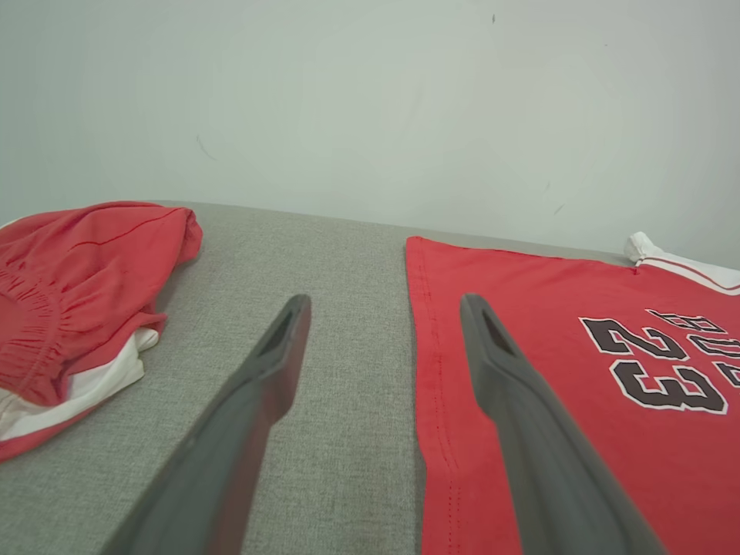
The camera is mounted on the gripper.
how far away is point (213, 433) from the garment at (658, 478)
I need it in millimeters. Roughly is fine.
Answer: 235 mm
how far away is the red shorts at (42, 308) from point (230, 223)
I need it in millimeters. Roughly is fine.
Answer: 199 mm
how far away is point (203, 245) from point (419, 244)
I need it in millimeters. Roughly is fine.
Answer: 196 mm
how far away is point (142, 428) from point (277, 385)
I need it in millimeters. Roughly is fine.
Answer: 151 mm
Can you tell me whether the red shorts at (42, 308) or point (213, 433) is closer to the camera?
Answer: Point (213, 433)
